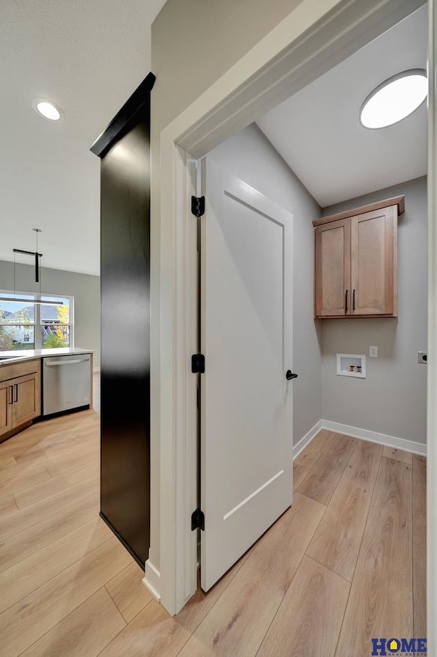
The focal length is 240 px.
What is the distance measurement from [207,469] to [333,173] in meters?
2.65

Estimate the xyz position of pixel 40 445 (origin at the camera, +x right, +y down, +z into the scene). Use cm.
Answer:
(-194, 127, 261)

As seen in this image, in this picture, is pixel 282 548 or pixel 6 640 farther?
pixel 282 548

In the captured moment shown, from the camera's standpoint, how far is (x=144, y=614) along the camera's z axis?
1.06 meters

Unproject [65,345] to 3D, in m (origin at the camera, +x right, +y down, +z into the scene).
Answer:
(-4.06, 0.46, 6.38)

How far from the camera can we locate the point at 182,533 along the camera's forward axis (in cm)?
105

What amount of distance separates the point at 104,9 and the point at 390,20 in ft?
4.04

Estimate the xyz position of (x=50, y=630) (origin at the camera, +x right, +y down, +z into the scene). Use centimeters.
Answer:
(-71, 127, 101)

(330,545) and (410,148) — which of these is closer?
(330,545)

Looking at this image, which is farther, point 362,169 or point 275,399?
point 362,169

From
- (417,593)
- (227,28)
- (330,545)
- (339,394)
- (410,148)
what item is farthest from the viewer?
(339,394)

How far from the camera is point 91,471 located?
216cm

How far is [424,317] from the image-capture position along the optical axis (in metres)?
2.37

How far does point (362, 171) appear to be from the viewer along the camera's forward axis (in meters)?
2.23

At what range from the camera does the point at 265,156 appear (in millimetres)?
1813

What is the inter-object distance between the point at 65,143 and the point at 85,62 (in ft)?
2.60

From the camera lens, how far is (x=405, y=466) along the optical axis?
216cm

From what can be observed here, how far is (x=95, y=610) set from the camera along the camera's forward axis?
3.54ft

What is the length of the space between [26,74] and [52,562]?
2.72 metres

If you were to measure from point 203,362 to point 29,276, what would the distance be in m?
6.47

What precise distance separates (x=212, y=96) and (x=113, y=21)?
80 cm

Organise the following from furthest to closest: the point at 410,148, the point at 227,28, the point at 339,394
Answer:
the point at 339,394, the point at 410,148, the point at 227,28

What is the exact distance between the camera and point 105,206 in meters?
1.57
